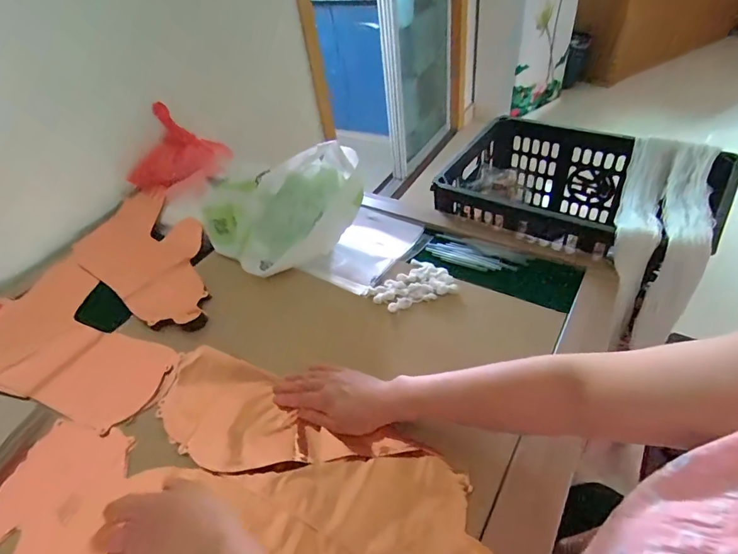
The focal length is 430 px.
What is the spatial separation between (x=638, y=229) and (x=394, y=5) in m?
1.81

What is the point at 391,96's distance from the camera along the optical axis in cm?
225.8

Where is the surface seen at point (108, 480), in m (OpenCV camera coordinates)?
(-0.300, 0.234, 0.495)

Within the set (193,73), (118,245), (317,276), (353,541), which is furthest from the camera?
(193,73)

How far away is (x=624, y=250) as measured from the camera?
65.8 cm

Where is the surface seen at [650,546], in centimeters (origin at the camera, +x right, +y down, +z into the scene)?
(18.6, 17.8, 28.4)

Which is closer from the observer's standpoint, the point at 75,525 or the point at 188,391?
the point at 75,525

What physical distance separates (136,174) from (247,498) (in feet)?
2.37

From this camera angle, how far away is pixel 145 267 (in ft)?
2.64

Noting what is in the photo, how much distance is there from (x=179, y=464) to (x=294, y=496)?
5.70 inches

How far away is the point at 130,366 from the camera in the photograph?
617 millimetres

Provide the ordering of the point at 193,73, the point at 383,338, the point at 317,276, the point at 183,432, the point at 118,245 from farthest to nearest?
1. the point at 193,73
2. the point at 118,245
3. the point at 317,276
4. the point at 383,338
5. the point at 183,432

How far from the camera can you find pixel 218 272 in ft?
2.41

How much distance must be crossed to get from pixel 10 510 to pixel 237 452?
0.26m

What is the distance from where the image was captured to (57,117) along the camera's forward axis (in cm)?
78.2

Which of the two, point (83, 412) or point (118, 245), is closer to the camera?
point (83, 412)

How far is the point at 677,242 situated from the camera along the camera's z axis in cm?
61.3

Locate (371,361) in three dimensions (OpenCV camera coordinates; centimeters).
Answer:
(0.3, 12.4, 63.5)

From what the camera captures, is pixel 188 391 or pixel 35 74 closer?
pixel 188 391

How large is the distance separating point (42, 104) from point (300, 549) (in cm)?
84.0

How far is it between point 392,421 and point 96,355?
460 millimetres

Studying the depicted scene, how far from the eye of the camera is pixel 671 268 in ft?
2.11

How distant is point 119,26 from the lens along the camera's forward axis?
3.164 feet
